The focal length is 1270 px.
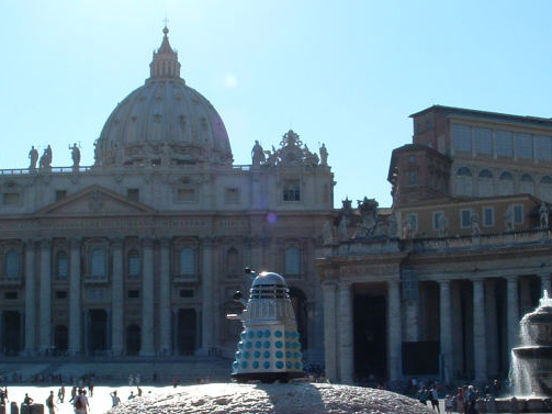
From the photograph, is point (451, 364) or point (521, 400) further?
point (451, 364)

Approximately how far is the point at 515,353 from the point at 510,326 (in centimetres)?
2215

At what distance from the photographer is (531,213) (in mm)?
75156

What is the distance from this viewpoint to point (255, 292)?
21764 millimetres

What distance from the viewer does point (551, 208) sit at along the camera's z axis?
7366cm

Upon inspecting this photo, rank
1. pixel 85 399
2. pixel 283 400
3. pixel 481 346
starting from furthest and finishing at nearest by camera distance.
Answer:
pixel 481 346
pixel 85 399
pixel 283 400

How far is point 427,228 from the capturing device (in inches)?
3093

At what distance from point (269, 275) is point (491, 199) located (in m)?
55.9

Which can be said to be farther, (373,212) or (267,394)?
(373,212)

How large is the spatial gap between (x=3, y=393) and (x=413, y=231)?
29.8 metres

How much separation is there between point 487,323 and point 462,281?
2629 mm

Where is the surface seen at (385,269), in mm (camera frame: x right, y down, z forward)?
(5831, 3324, 67412)

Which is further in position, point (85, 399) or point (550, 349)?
point (85, 399)

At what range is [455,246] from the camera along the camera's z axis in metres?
66.2

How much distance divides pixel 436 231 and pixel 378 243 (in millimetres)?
11006

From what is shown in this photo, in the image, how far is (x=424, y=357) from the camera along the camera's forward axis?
66.0 metres

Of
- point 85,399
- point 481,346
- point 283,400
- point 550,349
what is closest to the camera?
point 283,400

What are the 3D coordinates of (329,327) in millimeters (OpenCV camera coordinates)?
(2958, 6641, 69769)

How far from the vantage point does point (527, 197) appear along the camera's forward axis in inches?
2981

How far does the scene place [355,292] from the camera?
70.8m

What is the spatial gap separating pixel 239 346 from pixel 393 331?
150 feet

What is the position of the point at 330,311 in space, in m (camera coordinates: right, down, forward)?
(3.01, 5.73, 69.64)

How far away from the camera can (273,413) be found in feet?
59.9
